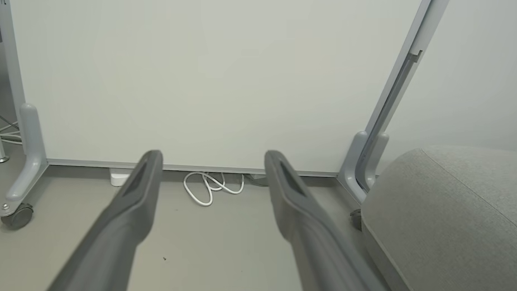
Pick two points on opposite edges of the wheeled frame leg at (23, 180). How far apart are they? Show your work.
Physical span: about 27.9 cm
Opposite edges: (12, 228), (38, 117)
Span in the image = sqrt((38 - 12)^2 + (228 - 117)^2) = 114 px
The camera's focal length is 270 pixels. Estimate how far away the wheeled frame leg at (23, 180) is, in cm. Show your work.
Depth = focal length * physical span / span in the image = 270 * 27.9 / 114 = 66.1 cm
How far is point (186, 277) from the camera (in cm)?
60.0
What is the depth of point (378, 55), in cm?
72.5
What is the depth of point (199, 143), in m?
0.799
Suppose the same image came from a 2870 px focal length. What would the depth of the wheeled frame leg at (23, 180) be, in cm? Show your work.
Depth = focal length * physical span / span in the image = 2870 * 27.9 / 114 = 702.4 cm
